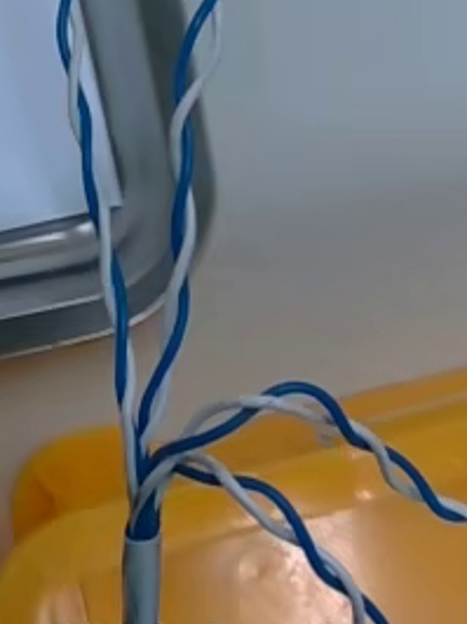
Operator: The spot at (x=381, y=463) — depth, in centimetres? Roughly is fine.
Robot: I'd estimate 24 centimetres.
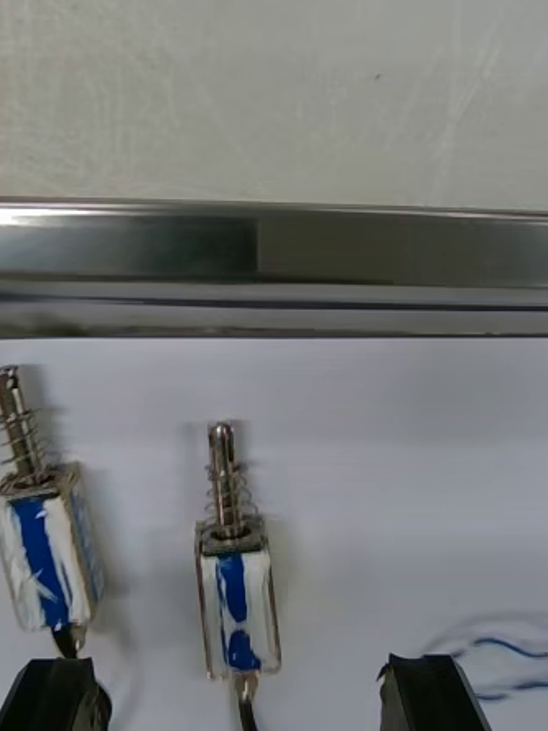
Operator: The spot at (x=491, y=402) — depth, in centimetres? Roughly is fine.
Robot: I'd estimate 14 centimetres.
